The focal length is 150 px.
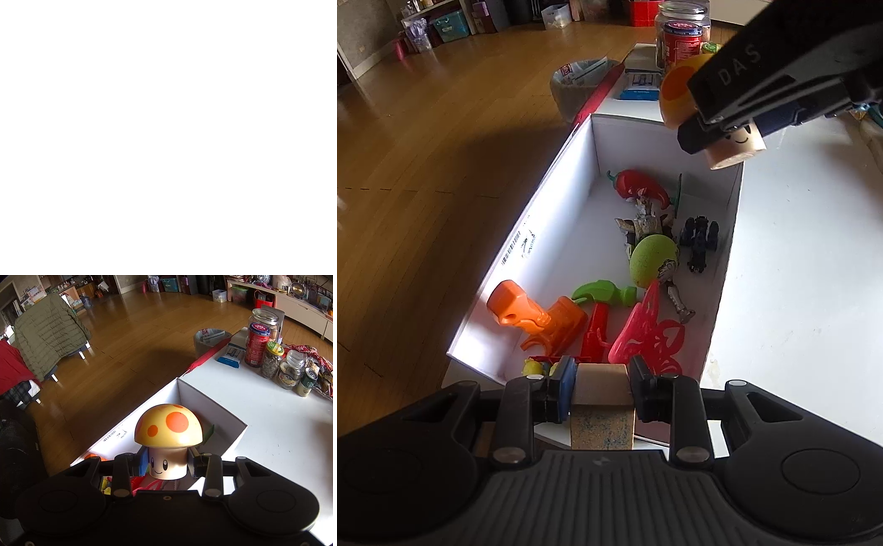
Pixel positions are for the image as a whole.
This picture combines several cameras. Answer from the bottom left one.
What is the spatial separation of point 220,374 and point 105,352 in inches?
47.92

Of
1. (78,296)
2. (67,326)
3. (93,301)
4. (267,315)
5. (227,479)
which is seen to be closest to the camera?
(227,479)

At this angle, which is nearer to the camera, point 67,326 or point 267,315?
point 267,315

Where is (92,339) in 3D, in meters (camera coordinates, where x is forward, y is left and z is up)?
(1.627, 0.956, 0.898)

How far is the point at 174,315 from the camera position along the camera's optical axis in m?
1.58

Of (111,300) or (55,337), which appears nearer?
(55,337)

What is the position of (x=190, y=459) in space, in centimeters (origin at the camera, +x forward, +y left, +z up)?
(11.0, -1.7, -3.5)

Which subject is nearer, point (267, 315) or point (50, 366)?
point (267, 315)

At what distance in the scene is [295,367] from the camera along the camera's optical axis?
353 millimetres

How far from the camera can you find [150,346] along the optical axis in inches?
48.25

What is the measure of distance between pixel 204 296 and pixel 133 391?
2.18 metres

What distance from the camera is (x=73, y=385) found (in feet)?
3.76

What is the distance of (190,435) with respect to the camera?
11.3 cm

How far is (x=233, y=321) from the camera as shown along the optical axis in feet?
4.37

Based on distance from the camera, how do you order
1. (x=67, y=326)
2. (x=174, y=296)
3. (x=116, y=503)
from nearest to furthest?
(x=116, y=503), (x=67, y=326), (x=174, y=296)

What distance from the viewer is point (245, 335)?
0.63 m

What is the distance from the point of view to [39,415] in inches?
41.11

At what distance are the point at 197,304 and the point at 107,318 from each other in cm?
138.6

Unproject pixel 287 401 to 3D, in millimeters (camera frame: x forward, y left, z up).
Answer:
(402, -391, 32)

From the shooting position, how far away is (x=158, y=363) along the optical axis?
42.30 inches

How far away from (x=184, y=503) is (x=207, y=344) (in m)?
0.76

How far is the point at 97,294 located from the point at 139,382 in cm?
490.8

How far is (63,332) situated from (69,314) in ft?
0.55
